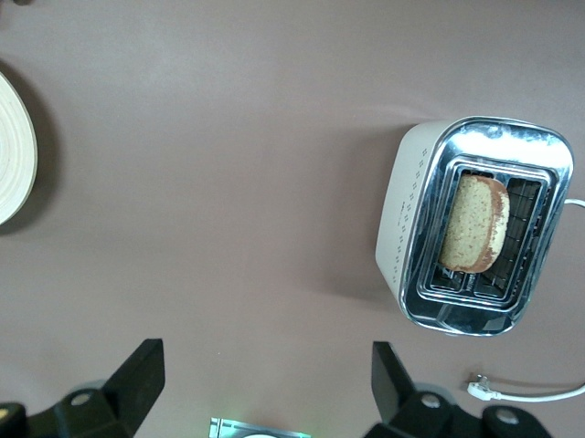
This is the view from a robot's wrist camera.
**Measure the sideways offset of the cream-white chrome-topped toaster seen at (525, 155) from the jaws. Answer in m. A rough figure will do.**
0.26 to the right

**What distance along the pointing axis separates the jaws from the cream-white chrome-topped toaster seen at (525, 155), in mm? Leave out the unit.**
216

